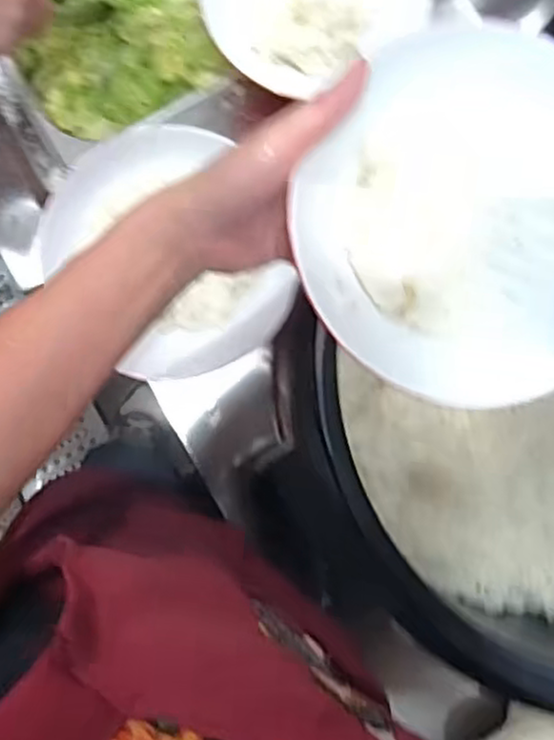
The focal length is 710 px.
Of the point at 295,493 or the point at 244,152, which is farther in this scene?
the point at 295,493

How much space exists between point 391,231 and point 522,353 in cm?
9.5

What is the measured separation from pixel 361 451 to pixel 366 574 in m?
0.14

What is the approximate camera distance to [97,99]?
70.0 cm

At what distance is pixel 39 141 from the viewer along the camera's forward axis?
608 millimetres

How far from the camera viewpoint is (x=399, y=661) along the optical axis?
2.115ft

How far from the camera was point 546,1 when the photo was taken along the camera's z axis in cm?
66.2

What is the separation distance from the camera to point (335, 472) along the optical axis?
51.9 centimetres

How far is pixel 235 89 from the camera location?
63.6 centimetres

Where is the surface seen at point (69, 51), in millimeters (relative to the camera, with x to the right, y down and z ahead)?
(-212, -325, 668)

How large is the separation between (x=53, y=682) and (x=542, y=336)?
30.0 cm

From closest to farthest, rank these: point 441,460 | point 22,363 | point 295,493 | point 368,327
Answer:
point 22,363 < point 368,327 < point 295,493 < point 441,460

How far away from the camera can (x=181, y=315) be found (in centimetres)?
55.1

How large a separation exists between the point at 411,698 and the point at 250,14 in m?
0.58

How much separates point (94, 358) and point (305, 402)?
20.2cm

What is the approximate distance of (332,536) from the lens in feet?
1.71

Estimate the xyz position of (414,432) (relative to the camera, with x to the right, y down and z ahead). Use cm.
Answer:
(11.7, 4.9, 65.4)

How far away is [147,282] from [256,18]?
13.69 inches

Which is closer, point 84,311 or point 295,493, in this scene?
point 84,311

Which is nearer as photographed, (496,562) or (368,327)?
(368,327)

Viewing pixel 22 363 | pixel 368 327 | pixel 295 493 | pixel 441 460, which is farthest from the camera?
pixel 441 460

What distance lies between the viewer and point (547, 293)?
39.2 cm

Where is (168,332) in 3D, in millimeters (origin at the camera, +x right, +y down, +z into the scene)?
(-89, -32, 570)
